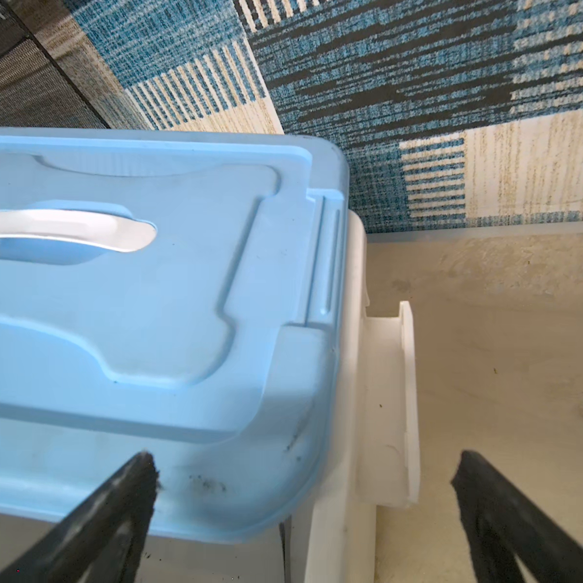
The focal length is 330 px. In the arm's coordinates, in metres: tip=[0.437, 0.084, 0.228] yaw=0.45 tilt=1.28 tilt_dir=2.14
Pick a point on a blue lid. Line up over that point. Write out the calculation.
Blue lid: at (93, 306)
Going straight down, the gripper lands at: (319, 490)
Gap right in the picture ≈ -0.096 m
Gap up in the picture ≈ 0.072 m
Picture right, in the arm's axes = (cos(yaw), sin(yaw)) = (cos(0.45), sin(0.45)) = (0.900, 0.435)
Picture up, in the arm's axes = (-sin(yaw), cos(yaw)) = (-0.435, 0.900)
Move = gap right * picture right + gap up * picture up = -0.096 * (0.900, 0.435) + 0.072 * (-0.435, 0.900) = (-0.118, 0.023) m
Goal = tip + move = (0.437, 0.084) + (-0.118, 0.023) = (0.319, 0.107) m
Length of the move = sqrt((-0.118)^2 + 0.023^2) = 0.120 m
Lined up already (within 0.02 m)? 0.120 >= 0.02, so no
